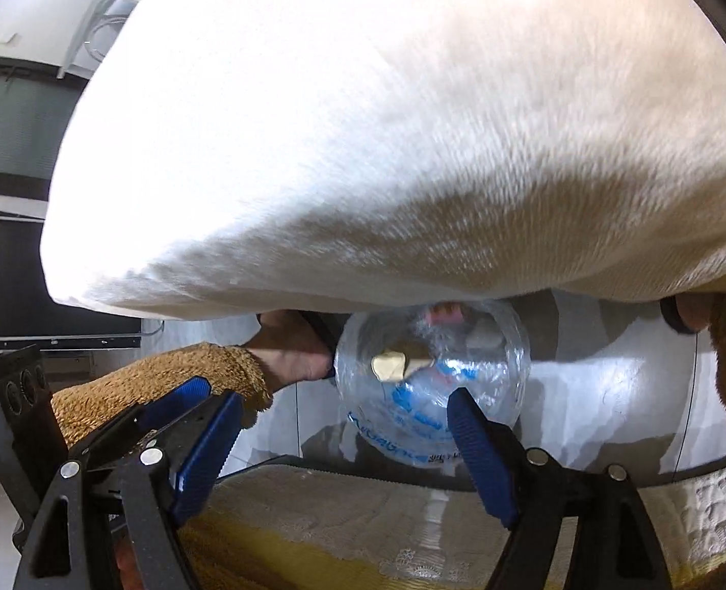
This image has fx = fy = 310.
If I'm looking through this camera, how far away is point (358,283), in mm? Roughly 135 millimetres.
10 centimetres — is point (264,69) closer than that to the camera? Yes
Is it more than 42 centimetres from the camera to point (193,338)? Yes
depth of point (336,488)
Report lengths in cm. Around 38.8 centimetres.
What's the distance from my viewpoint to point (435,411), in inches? About 18.1 inches from the camera.
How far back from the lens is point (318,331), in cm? Roughly 52.4 centimetres.
